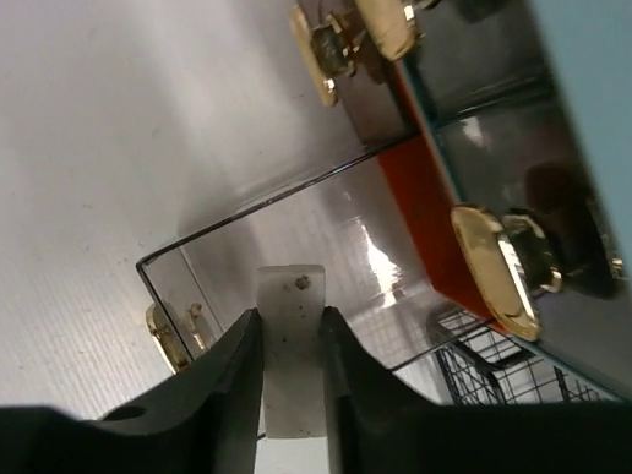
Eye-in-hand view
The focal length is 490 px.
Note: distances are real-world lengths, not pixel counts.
Measured point to point, point (x=550, y=241) and point (x=179, y=219) are 16.3cm apart.
Point (x=538, y=376) is at a depth of 26.1cm.
From where the picture was taken, point (x=579, y=254) is about 11.0cm away.
Point (x=368, y=357) has a depth from the camera of 10.2cm.
The straight-line distance between point (x=441, y=34) and point (x=368, y=357) is 8.0cm.
